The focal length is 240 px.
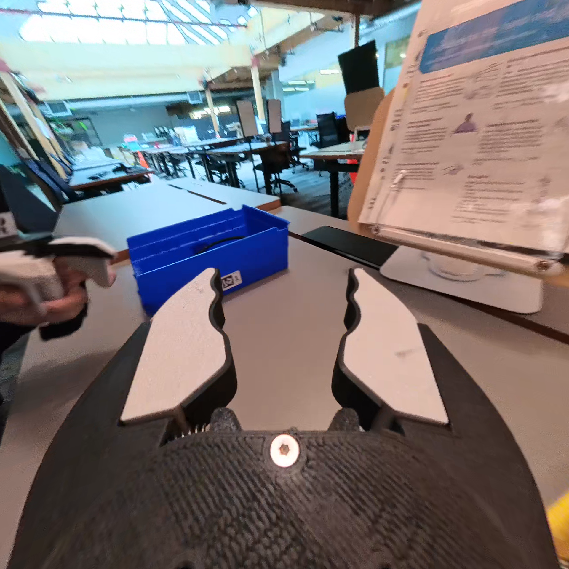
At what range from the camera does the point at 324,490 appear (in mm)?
44

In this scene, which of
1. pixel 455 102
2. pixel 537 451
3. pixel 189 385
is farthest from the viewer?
pixel 455 102

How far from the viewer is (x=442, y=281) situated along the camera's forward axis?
1.355 ft

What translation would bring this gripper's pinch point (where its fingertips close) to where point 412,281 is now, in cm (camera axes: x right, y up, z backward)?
(22.6, -0.3, -27.9)

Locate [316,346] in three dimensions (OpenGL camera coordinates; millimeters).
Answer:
(45, -87, -334)

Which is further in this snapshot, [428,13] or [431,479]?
[428,13]

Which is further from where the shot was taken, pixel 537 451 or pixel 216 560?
pixel 537 451

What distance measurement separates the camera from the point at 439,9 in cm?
33.2

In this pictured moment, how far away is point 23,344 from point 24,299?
1.765m

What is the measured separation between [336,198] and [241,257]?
2410 mm

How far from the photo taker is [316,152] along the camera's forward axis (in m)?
2.166

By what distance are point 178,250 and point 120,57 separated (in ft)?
22.977

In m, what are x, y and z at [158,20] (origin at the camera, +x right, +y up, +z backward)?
(-2.427, 5.090, -4.605)

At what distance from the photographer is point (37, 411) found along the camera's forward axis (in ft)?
0.992

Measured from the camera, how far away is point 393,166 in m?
0.374

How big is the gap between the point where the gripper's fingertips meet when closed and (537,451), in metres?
0.276

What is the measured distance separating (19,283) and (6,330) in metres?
0.138

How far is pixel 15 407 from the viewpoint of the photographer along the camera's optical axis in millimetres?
310

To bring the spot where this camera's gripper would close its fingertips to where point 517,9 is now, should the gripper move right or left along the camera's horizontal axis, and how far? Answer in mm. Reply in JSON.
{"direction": "right", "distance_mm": 270}

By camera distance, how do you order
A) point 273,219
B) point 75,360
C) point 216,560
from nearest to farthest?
point 216,560 → point 75,360 → point 273,219

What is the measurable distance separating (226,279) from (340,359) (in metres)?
0.395

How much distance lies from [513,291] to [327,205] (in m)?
3.120

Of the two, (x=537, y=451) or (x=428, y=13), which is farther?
(x=428, y=13)

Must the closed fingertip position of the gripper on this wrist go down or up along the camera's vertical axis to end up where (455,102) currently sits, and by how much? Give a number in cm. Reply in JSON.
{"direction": "up", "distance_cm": 23.3}

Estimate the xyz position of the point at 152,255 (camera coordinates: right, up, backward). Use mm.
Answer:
(-296, 66, -536)

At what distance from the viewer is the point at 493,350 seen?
296 millimetres

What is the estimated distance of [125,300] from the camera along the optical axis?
0.495 meters
